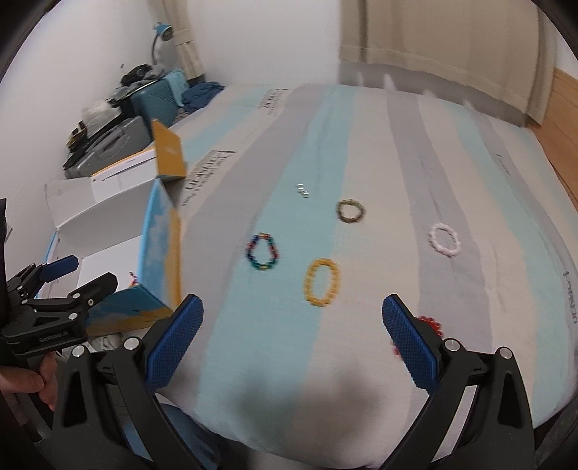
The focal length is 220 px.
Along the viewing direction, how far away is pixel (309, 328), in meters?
0.284 m
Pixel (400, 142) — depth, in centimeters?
60.0 cm
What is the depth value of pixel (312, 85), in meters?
0.945 m
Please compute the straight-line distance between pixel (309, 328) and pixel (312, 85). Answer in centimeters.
110.8 cm
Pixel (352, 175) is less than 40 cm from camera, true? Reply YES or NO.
NO
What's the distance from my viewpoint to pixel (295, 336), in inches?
11.0 in
